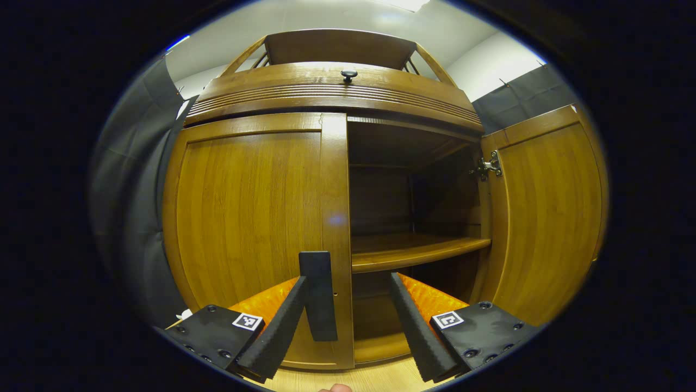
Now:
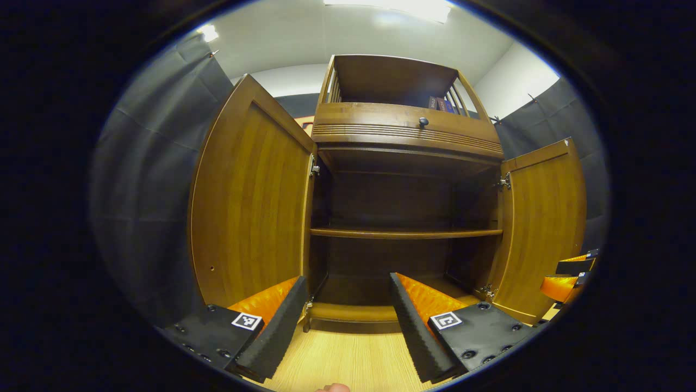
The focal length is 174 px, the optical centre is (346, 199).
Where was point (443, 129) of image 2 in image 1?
[386, 85]
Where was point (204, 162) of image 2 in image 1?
moved
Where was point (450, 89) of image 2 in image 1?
[406, 64]
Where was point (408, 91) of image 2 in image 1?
hidden
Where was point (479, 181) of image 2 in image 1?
[447, 168]
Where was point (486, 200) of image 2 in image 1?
[461, 194]
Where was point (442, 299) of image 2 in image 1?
on the gripper
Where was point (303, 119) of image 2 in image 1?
hidden
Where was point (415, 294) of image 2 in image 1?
on the gripper
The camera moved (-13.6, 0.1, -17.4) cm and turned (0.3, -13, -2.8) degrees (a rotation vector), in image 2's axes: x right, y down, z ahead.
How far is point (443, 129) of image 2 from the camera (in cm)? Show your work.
Same point in image 1: (386, 85)
Lens distortion: too large to triangulate
Depth by eye ≈ 39.2 cm
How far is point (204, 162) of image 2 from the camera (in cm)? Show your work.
Same point in image 1: it moved, so can't triangulate
Depth by eye ≈ 12.3 cm
